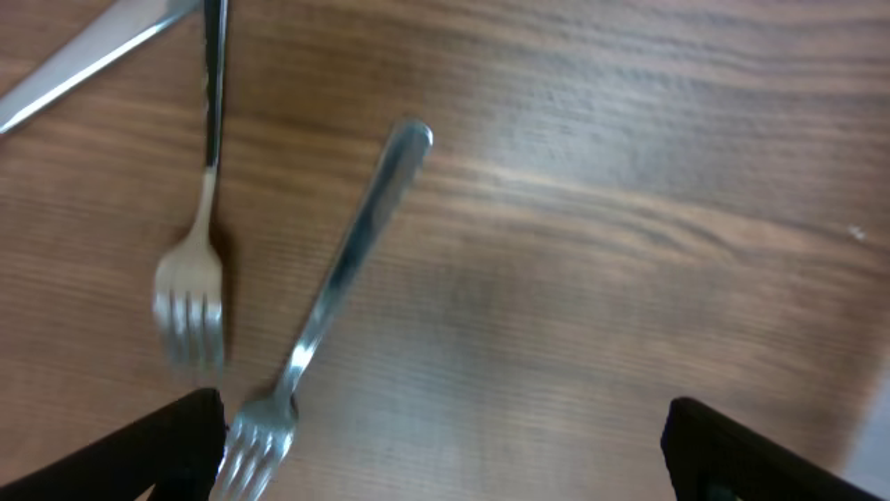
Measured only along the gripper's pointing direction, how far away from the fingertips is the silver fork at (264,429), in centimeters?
6.3 centimeters
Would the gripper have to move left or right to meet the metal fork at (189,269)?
left
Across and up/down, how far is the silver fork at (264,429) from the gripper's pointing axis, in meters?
left by 0.074 meters, down by 0.074 meters
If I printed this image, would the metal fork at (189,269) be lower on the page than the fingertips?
no
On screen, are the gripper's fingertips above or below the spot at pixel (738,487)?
above
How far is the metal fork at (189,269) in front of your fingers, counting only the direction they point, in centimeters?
7.7 centimeters
